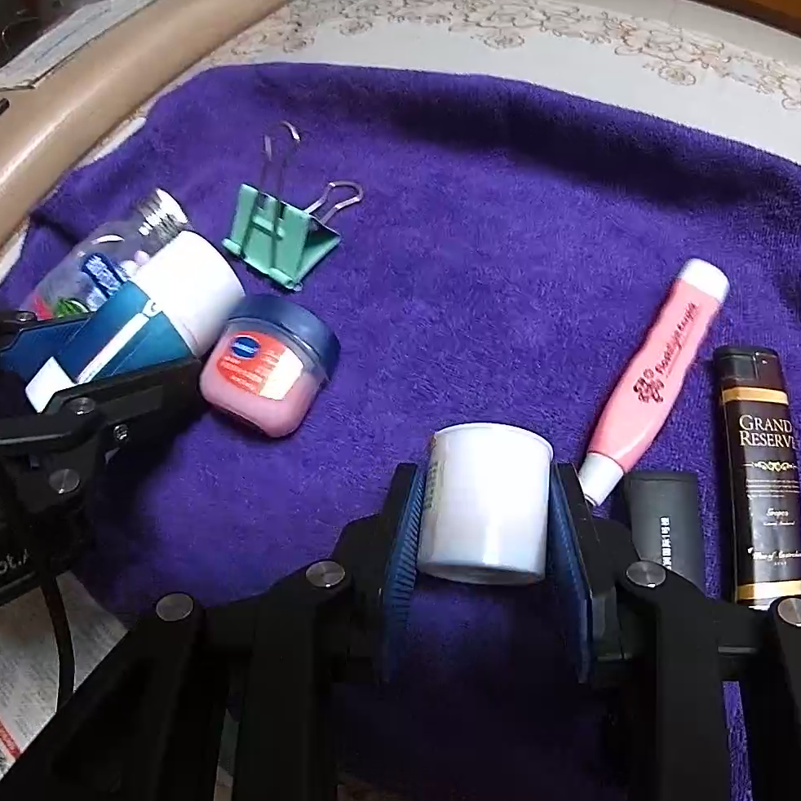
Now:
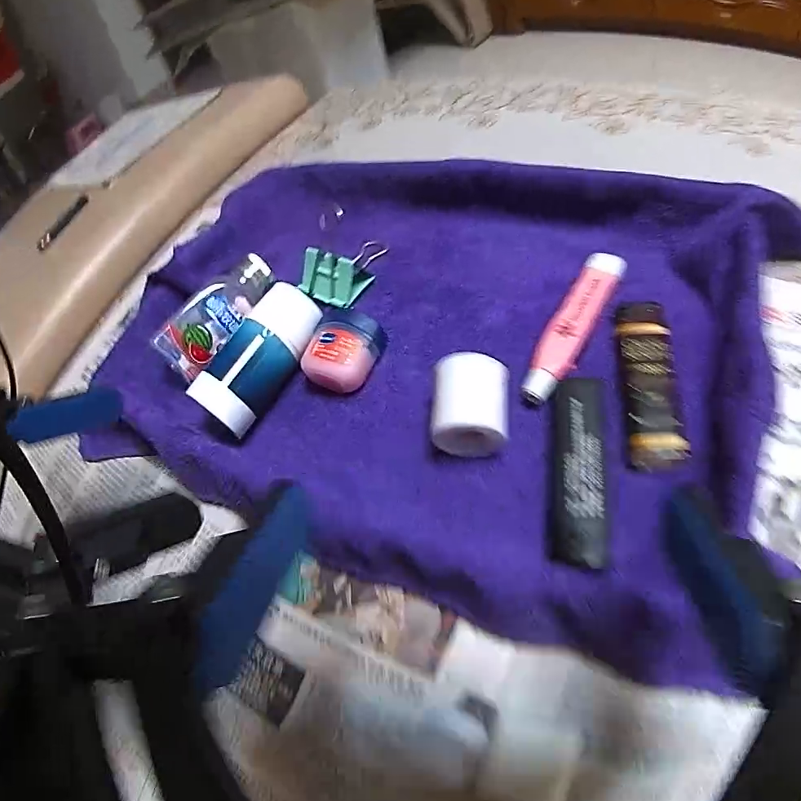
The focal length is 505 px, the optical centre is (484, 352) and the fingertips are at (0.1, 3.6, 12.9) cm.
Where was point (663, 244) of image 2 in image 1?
[770, 253]
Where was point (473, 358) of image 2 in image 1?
[500, 432]
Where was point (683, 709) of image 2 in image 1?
out of view
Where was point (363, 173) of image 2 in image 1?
[342, 79]
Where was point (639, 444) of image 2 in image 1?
[747, 587]
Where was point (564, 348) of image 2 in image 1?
[644, 419]
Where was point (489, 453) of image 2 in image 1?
[515, 587]
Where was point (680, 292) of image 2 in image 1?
[794, 331]
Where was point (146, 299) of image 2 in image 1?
[26, 247]
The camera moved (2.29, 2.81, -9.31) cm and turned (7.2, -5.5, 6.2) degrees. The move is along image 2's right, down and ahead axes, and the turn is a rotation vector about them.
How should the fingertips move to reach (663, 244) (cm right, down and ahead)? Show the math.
Match in image 1: (770, 253)
Lens distortion: too large to triangulate
Depth ≈ 24.9 cm
Right of the camera ≈ 9.4 cm
Down from the camera ≈ -5.7 cm
Offset = (right, down, depth) − fingertips = (9.4, -5.7, 24.9) − (0.1, 3.6, 12.9) = (9.3, -9.3, 12.0) cm
Would closing now pinch that exact spot? no
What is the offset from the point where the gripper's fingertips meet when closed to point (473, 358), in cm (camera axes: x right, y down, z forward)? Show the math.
Match in image 1: (500, 432)
Lens distortion: small
With the camera's turn undone = (500, 432) rotated by (-7.2, 5.5, -6.2) degrees = (562, 495)
Parallax in y = 495 − 358 = 137 px
Pixels from centre = 495 − 352 = 143 px
Depth = (focal length × move down − pixels from centre × move ahead) / parallax = (505 × 2.81 − 143 × (-9.31)) / 137 = (1419.05 − (-1331.33)) / 137 = 2750.38 / 137 = 20.1 cm
Right of the camera = (x − centre x) × depth / focal length = (473 − 484) × 20.1 / 505 = -0.4 cm
Down from the camera = (y − centre y) × depth / focal length = (358 − 352) × 20.1 / 505 = 0.2 cm
Offset = (right, down, depth) − fingertips = (-0.4, 0.2, 20.1) − (0.1, 3.6, 12.9) = (-0.5, -3.4, 7.2) cm
Would closing now pinch that exact spot? no
